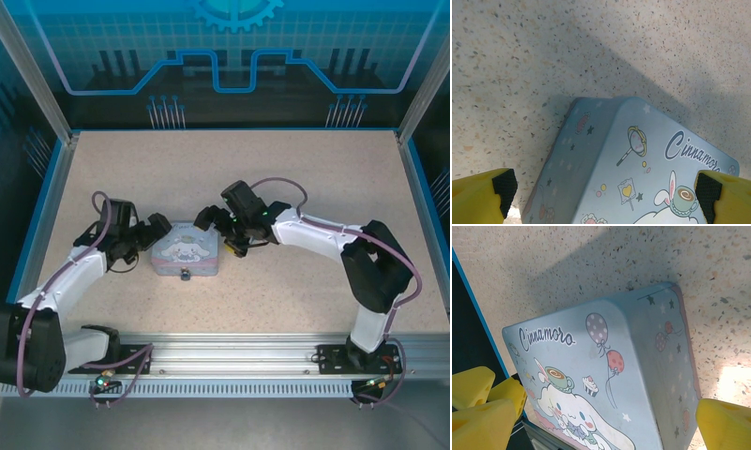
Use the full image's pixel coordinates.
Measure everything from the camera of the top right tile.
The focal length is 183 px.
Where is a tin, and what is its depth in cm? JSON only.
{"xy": [639, 168], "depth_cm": 11.3}
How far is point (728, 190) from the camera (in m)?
0.069
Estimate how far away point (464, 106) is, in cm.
12.5
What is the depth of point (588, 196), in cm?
9.6
